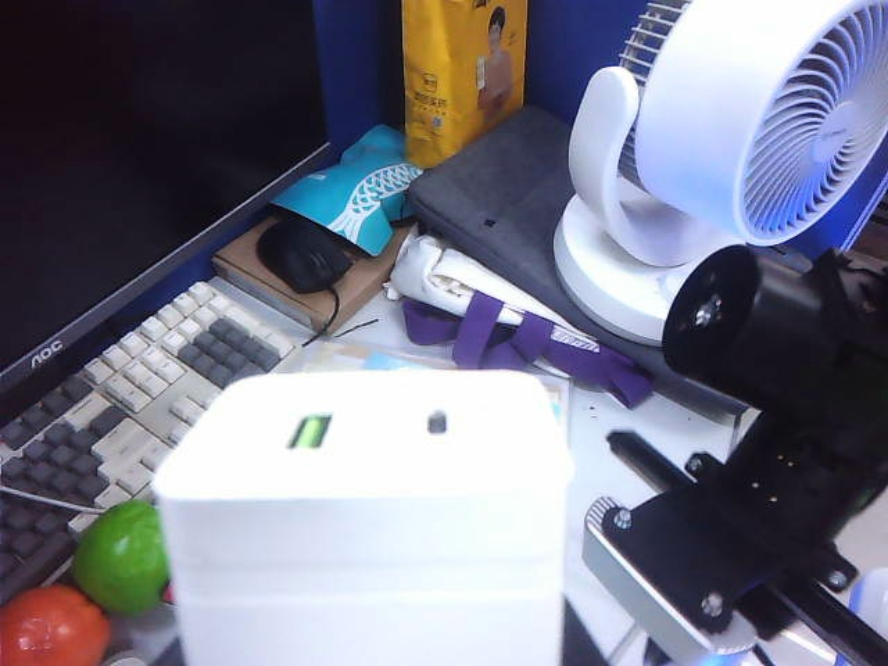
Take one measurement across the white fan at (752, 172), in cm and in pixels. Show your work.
Real size: about 23.9 cm
Opposite edges: (570, 172), (860, 172)
Size in the image = 860 - 570 = 290 px
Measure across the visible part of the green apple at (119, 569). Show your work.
Real size: about 7.3 cm
Opposite edges: (109, 511), (128, 614)
Size in the image = sqrt((128 - 109)^2 + (614 - 511)^2) = 105 px
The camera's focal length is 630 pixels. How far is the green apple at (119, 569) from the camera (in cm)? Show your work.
Depth = focal length * real size / size in the image = 630 * 7.3 / 105 = 43.8 cm
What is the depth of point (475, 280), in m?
0.652
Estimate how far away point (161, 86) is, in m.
0.426
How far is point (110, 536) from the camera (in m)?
0.447
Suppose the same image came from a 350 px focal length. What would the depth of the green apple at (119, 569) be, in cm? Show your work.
Depth = focal length * real size / size in the image = 350 * 7.3 / 105 = 24.3 cm
